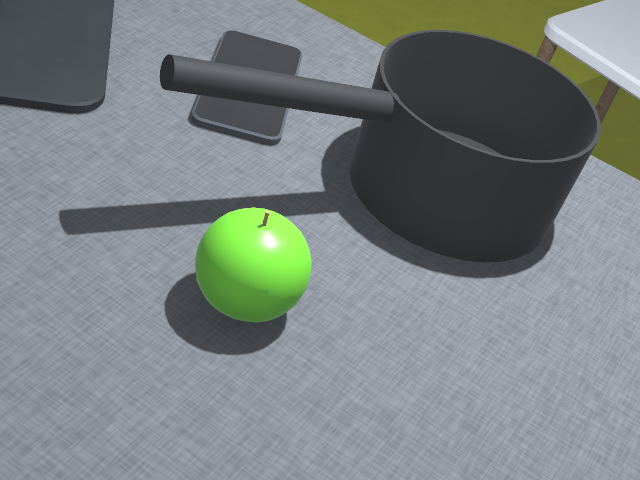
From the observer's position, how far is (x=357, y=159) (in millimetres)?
762

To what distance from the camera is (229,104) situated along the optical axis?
79.9cm

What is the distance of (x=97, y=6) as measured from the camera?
0.860 meters

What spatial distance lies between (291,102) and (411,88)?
0.188 metres

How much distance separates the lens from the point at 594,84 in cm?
270.4

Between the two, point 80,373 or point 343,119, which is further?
point 343,119

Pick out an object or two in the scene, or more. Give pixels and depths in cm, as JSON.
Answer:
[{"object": "pot", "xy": [427, 164], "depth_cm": 69.3}]

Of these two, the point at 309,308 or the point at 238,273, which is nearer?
the point at 238,273

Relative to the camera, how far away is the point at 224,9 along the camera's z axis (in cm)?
93.0

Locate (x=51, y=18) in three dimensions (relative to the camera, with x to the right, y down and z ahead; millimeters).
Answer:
(-222, -183, 828)

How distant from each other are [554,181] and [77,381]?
1.150 feet

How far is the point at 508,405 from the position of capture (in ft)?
2.080

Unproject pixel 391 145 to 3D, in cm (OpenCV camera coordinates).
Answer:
(5.1, -6.7, 71.0)

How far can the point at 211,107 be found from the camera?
0.790 m

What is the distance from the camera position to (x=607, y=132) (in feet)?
8.276

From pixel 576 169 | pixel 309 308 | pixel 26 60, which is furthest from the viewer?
pixel 26 60

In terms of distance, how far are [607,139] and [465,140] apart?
5.759 ft

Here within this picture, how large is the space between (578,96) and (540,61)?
0.045 metres
